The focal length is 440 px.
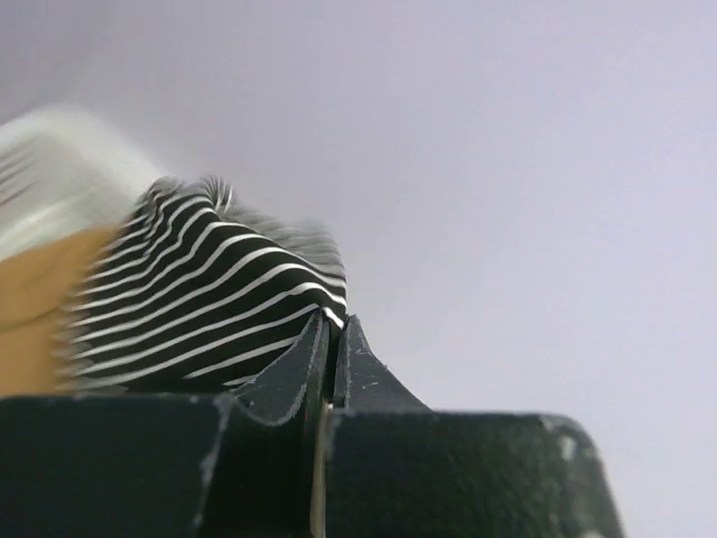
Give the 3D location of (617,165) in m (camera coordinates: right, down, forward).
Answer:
(0.152, -0.062, 0.253)

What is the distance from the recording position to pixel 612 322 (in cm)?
32.4

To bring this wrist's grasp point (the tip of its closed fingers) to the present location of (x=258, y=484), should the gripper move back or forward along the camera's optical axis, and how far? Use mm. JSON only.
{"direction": "back", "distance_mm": 101}

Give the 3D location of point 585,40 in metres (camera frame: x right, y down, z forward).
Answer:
(0.116, -0.118, 0.221)

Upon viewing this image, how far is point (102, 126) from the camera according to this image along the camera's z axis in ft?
1.217

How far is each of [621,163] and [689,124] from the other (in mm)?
35

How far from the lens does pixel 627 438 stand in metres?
0.413

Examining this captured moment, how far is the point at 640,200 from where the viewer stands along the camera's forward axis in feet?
0.856

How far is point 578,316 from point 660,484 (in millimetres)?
263

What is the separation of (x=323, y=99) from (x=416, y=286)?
0.168 meters

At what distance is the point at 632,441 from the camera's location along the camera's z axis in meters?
0.413

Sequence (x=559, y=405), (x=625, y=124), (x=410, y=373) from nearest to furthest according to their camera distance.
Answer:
(x=625, y=124)
(x=559, y=405)
(x=410, y=373)

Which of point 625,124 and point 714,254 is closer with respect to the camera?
point 625,124

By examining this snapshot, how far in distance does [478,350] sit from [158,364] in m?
0.276

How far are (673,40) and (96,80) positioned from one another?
379 millimetres

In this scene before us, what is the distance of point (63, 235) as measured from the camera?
423mm

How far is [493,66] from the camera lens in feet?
0.789

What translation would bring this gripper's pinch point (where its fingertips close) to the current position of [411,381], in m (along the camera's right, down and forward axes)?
(0.065, 0.100, 0.321)

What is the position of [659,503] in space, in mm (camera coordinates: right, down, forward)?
(330, 253, 473)

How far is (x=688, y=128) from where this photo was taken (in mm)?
230

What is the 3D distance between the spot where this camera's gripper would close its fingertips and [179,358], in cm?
10.6

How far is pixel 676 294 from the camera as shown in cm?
29.2

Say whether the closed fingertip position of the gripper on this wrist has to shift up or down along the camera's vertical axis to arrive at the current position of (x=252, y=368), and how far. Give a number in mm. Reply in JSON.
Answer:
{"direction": "down", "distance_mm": 24}

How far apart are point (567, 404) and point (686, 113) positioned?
27.7 cm

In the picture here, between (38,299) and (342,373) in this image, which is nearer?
(342,373)

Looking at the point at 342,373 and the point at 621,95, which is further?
the point at 621,95

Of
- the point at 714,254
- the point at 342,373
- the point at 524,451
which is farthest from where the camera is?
the point at 714,254
